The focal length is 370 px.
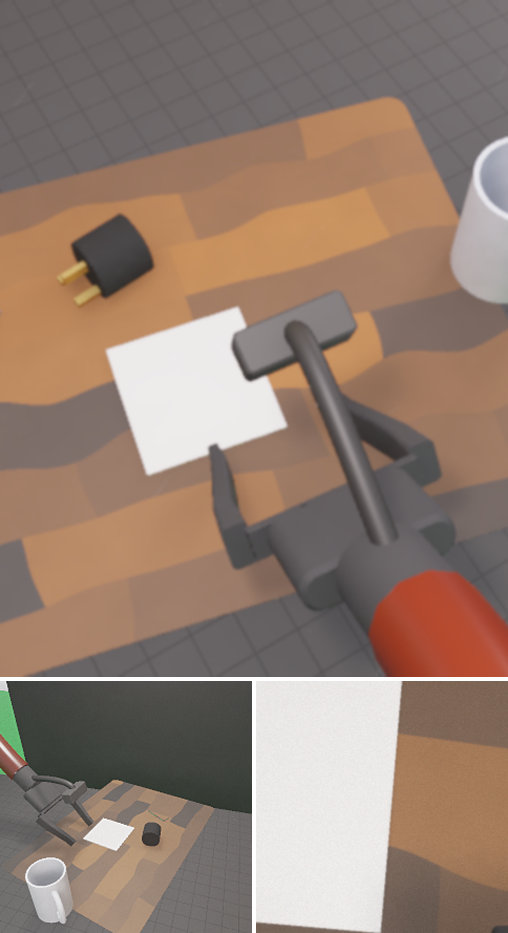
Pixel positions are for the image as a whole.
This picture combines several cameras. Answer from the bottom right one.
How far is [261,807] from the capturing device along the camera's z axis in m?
0.128

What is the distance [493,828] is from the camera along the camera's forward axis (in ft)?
0.421

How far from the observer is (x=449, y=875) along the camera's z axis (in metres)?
0.122

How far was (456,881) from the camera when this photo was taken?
0.400 ft

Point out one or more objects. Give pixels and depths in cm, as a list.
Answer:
- tile (256, 798): 12.9 cm

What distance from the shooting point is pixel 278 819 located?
0.127 meters
